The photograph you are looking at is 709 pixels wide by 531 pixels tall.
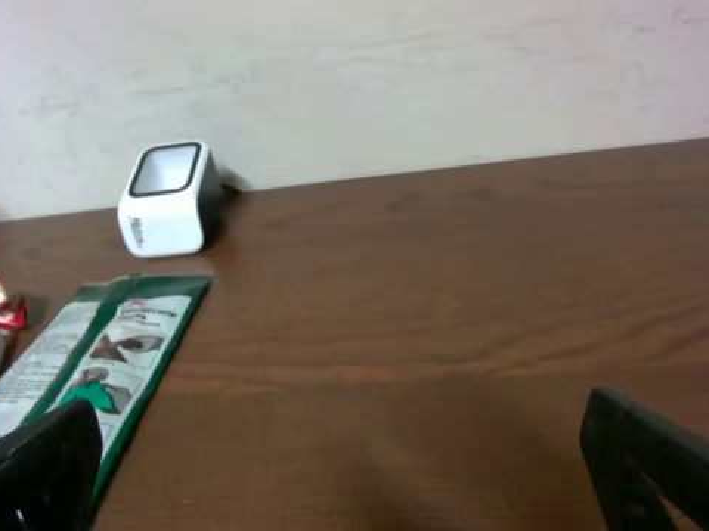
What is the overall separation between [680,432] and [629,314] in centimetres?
30.3

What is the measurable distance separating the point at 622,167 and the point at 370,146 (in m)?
0.28

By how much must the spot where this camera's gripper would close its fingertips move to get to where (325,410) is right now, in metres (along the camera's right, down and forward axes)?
(-0.014, 0.058, 0.210)

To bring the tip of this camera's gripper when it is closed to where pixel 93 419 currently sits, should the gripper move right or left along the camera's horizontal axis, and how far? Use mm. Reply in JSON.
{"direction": "left", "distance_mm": 47}

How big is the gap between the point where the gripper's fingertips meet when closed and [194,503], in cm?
21.1

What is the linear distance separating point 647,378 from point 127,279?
436 mm

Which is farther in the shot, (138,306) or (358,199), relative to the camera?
(358,199)

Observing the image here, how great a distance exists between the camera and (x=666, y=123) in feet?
1.86

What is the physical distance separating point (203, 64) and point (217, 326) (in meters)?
0.33

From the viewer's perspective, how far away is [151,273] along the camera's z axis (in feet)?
1.57

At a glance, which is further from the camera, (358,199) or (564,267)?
(358,199)

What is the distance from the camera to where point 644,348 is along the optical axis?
0.32 meters

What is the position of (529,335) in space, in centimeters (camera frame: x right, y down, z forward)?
(12.1, 4.9, 33.9)

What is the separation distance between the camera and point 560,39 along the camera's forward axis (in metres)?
0.52

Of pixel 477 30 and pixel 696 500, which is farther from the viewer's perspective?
pixel 477 30

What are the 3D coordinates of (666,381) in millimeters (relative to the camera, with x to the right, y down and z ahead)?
(186, 69, 292)

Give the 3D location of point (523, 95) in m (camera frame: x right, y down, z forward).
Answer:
(0.192, -0.195, 0.553)

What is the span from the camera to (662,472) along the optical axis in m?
0.07

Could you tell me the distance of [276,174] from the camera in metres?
0.61

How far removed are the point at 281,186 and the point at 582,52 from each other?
378 mm

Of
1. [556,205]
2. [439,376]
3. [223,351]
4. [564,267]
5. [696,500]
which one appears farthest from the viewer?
[556,205]

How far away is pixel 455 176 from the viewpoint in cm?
57.6

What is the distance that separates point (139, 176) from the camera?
51.3 cm

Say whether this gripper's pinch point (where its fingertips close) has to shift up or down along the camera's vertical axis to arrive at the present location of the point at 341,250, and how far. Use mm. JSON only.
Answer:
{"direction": "up", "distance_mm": 50}

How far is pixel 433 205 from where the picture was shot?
1.712 feet

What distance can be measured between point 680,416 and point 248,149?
19.89 inches

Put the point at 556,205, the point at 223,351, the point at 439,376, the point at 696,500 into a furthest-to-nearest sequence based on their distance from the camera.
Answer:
the point at 556,205, the point at 223,351, the point at 439,376, the point at 696,500
